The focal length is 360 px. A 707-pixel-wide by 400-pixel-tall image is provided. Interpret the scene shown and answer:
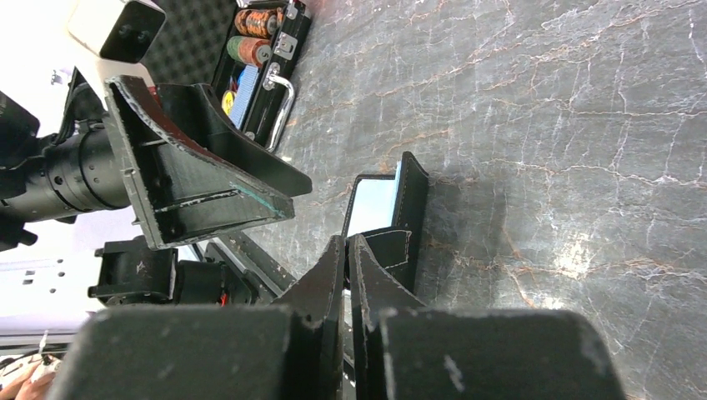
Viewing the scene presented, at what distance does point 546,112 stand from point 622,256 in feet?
0.293

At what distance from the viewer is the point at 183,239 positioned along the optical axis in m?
0.217

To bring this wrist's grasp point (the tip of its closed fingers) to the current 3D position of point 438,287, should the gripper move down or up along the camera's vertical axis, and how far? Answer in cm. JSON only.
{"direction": "down", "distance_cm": 4.1}

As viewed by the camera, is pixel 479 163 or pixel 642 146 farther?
pixel 479 163

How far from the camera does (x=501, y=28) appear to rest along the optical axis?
0.245 metres

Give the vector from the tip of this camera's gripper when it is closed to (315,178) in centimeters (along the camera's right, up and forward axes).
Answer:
(-3.8, 4.2, 24.1)

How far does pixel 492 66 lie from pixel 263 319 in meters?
0.258

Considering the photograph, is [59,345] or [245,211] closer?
[245,211]

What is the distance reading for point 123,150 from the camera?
0.209 metres

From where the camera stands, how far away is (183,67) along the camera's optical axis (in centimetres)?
62.4

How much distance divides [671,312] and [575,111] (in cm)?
10.8

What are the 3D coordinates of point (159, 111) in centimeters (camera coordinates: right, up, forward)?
(-10.9, 5.1, 20.4)

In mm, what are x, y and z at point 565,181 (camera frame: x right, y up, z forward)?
(116, 11, 194)

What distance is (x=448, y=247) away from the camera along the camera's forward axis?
0.243 metres

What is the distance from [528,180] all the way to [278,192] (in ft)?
0.489

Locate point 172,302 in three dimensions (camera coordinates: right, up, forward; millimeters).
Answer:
(-219, -125, 439)

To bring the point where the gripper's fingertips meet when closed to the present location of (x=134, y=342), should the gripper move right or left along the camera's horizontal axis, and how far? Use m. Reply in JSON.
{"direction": "left", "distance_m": 0.018}

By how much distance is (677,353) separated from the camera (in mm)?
148

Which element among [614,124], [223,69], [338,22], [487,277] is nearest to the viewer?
[614,124]

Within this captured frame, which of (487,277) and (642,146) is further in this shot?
(487,277)

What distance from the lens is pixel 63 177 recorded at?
231 mm

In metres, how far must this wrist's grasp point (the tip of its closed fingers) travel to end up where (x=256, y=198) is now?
0.091

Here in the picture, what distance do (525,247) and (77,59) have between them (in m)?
0.284

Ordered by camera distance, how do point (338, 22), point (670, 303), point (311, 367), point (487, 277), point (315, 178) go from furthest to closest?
point (338, 22)
point (315, 178)
point (487, 277)
point (670, 303)
point (311, 367)

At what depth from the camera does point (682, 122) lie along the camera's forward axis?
16.1 cm

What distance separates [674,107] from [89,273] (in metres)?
0.516

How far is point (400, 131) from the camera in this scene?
0.302 meters
